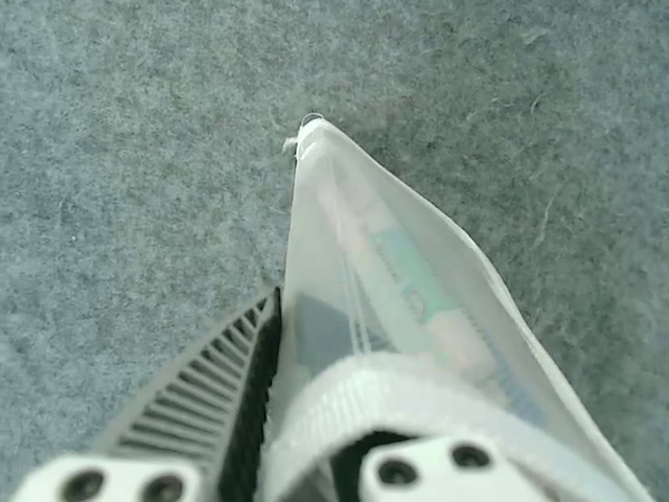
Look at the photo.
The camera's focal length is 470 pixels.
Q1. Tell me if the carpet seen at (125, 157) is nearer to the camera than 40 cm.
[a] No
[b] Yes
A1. [b] Yes

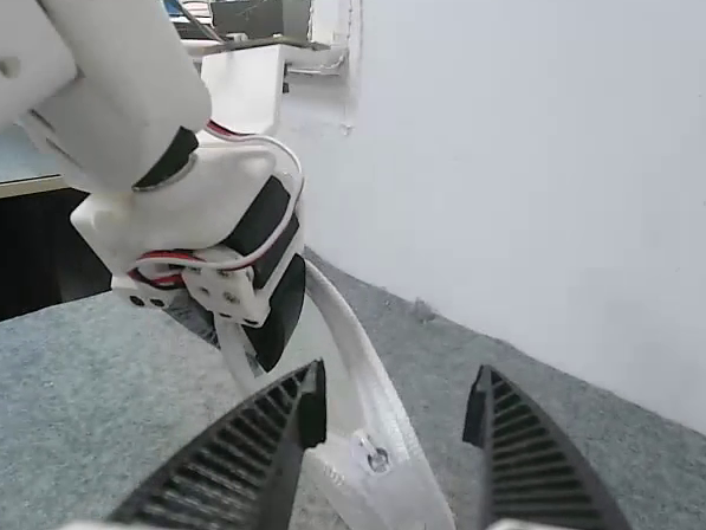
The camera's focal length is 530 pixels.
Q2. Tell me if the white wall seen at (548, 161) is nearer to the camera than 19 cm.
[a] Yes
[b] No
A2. [b] No

